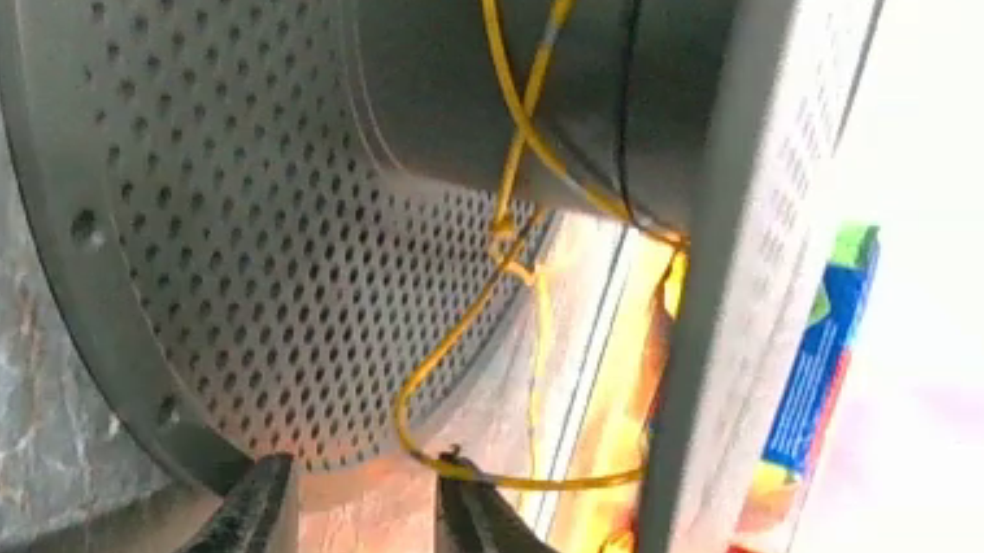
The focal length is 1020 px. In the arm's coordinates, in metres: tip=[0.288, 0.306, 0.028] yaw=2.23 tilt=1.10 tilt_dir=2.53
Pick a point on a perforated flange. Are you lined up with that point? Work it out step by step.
Perforated flange: pixel (255, 284)
Spot straight below the gripper: (269, 449)
Gap right in the image ≈ 0.001 m
Gap up in the image ≈ 0.029 m
Image right, in the arm's axes = (cos(yaw), sin(yaw)) = (cos(2.23), sin(2.23)) = (-0.612, 0.790)
Image up, in the arm's axes = (-sin(yaw), cos(yaw)) = (-0.790, -0.612)
Move = gap right × image right + gap up × image up = 0.001 × (-0.612, 0.790) + 0.029 × (-0.790, -0.612) = (-0.024, -0.017) m
Goal = tip + move = (0.288, 0.306) + (-0.024, -0.017) = (0.264, 0.289) m
Length of the move = √((-0.024)² + (-0.017)²) = 0.029 m
Lined up (within 0.02 m)? 0.029 ≥ 0.02, so no
